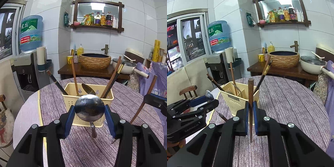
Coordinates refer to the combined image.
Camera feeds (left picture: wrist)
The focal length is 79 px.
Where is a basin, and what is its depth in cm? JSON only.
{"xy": [95, 61], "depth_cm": 75.2}
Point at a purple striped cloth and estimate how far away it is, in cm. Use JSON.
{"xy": [84, 147], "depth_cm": 20.2}
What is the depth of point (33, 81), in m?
0.65
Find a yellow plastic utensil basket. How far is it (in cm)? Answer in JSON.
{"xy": [68, 100], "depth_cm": 21.2}
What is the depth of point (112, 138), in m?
0.23
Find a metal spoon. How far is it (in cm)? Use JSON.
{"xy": [89, 108], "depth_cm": 11.0}
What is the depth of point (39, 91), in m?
0.45
